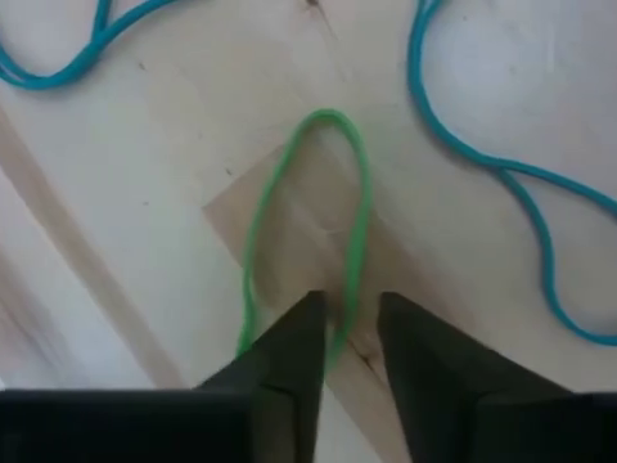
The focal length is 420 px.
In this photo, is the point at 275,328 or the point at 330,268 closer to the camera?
the point at 275,328

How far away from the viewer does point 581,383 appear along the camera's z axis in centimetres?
9.9

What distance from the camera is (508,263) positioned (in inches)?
3.89

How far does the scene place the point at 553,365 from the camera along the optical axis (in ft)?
0.326

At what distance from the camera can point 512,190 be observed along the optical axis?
9.7 centimetres

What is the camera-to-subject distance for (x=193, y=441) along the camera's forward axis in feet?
0.121

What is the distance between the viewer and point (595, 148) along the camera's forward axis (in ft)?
0.308

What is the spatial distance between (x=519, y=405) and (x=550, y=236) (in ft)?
0.204

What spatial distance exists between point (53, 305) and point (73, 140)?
0.044 m

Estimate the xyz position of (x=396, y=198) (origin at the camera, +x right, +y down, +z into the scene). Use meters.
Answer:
(0.021, -0.008, 0.102)

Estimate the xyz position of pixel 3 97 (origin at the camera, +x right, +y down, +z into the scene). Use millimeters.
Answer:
(-84, -37, 116)

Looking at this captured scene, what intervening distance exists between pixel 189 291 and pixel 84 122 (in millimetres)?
53

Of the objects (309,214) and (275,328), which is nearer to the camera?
(275,328)

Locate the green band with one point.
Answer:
[350,295]

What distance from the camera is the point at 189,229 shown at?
11.0cm

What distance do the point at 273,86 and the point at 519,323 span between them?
84 mm

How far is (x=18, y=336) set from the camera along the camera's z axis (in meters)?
0.114
